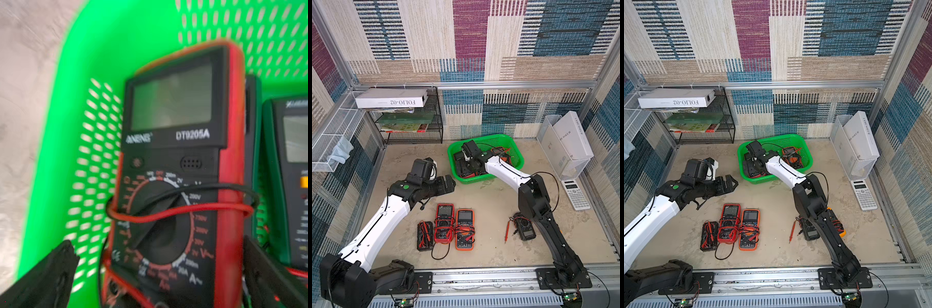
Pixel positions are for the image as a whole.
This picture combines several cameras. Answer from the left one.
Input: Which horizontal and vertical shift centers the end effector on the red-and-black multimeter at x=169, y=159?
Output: 0.7 cm right, 3.7 cm up
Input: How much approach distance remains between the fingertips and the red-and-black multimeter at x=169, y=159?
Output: about 3.1 cm
